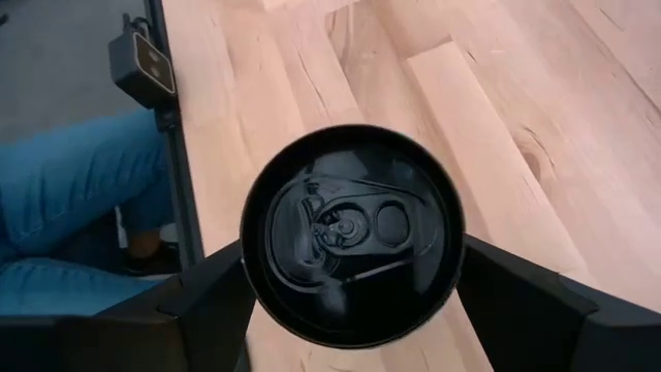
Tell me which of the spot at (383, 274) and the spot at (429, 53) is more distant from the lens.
spot at (429, 53)
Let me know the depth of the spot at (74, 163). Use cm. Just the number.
58.0
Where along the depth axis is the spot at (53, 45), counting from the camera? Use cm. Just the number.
168.5
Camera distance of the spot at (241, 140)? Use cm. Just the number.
26.2
